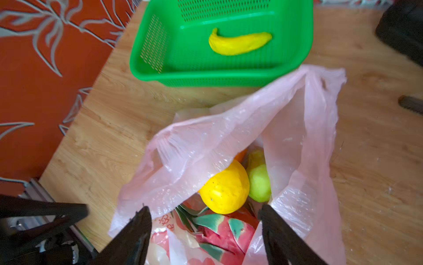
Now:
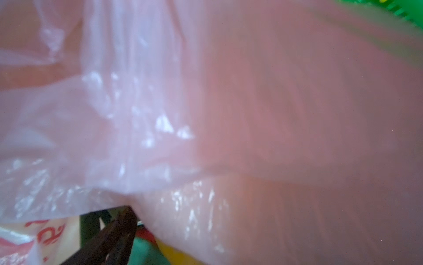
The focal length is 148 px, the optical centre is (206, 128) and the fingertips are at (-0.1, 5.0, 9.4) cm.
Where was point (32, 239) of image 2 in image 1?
[166, 229]
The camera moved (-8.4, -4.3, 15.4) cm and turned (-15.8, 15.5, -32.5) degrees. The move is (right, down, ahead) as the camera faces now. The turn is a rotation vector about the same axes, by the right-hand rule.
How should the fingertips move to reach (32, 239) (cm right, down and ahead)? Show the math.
In image 1: (166, 229)
Lens distortion: small
Without the rotation = (166, 229) rotated by (15.8, -15.5, 32.5) degrees = (87, 142)
Disparity in y = 142 − 239 = -97 px
Pixels from centre = 142 − 128 = 14 px
Depth = (focal length × move down − pixels from centre × move ahead) ÷ disparity = (148 × (-4.3) − 14 × 15.4) ÷ (-97) = (-636.4 − 215.6) ÷ (-97) = -852 ÷ (-97) = 8.8 cm
Right of the camera ≈ -10.3 cm
Down from the camera ≈ 6.2 cm
Offset = (right, down, depth) − fingertips = (-10.3, 6.2, 8.8) − (-0.1, 5.0, 9.4) = (-10.2, 1.2, -0.6) cm
Is that point where the fingertips would close? no
